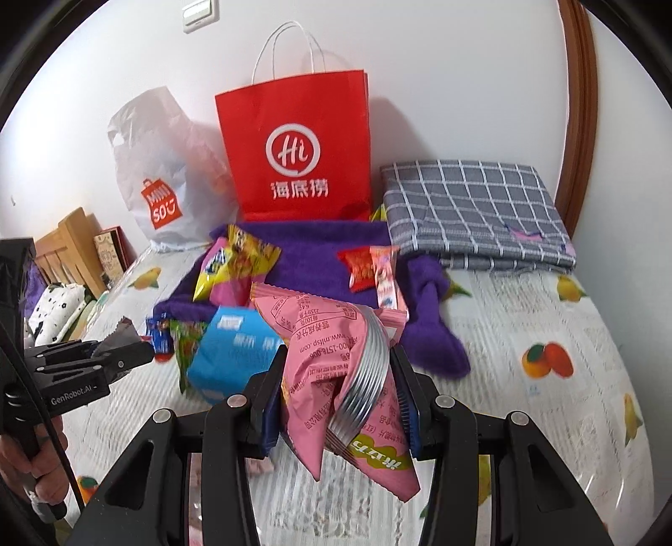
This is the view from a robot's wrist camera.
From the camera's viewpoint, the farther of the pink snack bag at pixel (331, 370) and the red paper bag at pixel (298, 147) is the red paper bag.
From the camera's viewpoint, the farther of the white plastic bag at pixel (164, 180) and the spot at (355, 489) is the white plastic bag at pixel (164, 180).
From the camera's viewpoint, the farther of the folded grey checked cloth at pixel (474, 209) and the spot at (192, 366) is the folded grey checked cloth at pixel (474, 209).
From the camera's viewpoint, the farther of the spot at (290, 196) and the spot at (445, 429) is the spot at (290, 196).
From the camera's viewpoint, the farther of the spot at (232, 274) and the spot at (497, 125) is the spot at (497, 125).
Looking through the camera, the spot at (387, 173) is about 439 millimeters away.
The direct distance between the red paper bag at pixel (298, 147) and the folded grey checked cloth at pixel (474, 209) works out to 294 millimeters.
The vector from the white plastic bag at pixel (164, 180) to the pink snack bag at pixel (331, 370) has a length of 451 millimeters.
